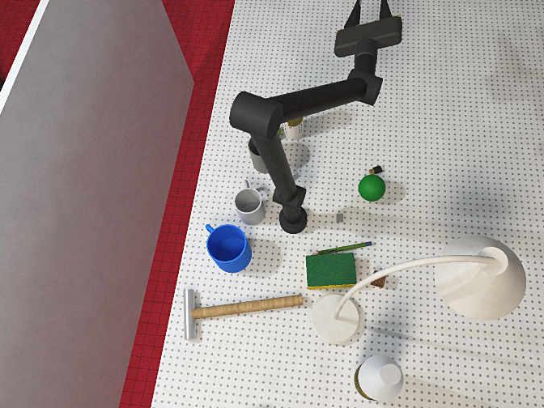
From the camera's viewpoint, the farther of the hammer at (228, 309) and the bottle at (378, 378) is the hammer.
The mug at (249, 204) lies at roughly 113.9 centimeters from the camera.
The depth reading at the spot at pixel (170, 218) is 183.1 centimeters.
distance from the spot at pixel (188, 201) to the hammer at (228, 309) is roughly 90.8 centimeters
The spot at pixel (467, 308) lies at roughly 65.6 centimeters from the camera.
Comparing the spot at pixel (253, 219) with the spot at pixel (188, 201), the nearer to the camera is the spot at pixel (253, 219).
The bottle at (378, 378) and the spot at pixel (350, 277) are 31.3 centimeters apart.
